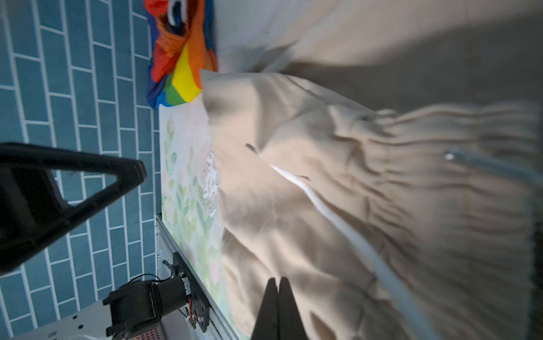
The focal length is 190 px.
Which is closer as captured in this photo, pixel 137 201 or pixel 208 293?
pixel 208 293

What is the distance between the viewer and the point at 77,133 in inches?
19.57

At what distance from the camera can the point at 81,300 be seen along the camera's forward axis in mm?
579

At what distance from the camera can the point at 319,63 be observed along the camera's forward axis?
16.2 centimetres

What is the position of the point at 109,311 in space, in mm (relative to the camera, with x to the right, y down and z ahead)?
(-294, 227, 338)

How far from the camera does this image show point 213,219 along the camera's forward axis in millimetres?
346

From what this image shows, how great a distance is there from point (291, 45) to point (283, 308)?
0.196m

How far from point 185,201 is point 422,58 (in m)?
0.463

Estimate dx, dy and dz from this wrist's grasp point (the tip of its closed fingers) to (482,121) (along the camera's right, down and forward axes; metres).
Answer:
(0.109, -0.076, 0.005)

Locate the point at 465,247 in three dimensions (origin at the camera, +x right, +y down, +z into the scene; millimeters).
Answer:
(108, 38, 107)

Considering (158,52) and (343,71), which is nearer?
(343,71)

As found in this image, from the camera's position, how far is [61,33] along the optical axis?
0.433 metres

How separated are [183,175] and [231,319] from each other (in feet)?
0.958

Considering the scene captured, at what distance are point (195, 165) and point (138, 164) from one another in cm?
28.1

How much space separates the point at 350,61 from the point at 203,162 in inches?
11.69

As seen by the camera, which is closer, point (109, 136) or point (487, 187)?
point (487, 187)

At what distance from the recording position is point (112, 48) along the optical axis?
1.626 feet

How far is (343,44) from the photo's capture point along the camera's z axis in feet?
0.484

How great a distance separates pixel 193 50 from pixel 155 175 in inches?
18.43

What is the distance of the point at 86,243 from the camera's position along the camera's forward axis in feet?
1.817

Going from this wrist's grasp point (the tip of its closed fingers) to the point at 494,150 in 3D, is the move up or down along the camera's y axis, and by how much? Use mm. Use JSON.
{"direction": "up", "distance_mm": 62}

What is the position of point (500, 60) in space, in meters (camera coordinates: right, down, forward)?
(0.111, -0.053, 0.094)

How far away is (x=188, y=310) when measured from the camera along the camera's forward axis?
0.461 metres

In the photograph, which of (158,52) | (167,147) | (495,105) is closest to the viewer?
(495,105)

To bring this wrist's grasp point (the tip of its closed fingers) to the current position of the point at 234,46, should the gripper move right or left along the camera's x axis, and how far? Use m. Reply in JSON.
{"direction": "left", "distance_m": 0.052}

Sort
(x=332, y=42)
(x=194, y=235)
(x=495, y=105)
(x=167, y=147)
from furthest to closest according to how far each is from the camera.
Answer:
(x=167, y=147), (x=194, y=235), (x=332, y=42), (x=495, y=105)

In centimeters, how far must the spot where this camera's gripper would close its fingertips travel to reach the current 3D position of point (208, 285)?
35.2
